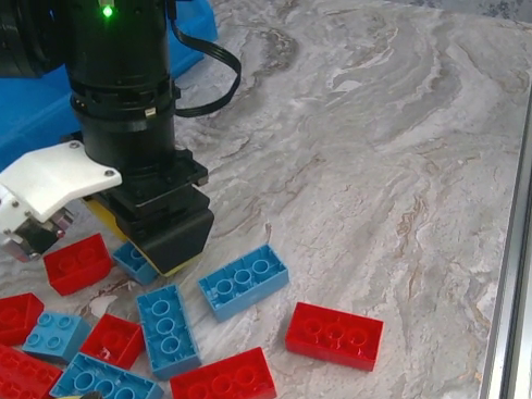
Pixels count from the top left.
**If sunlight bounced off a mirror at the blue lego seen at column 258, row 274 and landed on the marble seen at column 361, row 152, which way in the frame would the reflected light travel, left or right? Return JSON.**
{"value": "right"}

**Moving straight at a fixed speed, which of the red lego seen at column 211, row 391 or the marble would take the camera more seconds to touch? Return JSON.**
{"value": "the marble"}

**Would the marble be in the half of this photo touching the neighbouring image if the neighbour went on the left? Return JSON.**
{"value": "no"}

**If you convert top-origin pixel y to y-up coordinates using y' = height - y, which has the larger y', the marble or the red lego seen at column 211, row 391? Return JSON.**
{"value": "the marble"}

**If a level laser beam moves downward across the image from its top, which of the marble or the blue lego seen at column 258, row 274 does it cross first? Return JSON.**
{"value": "the marble"}

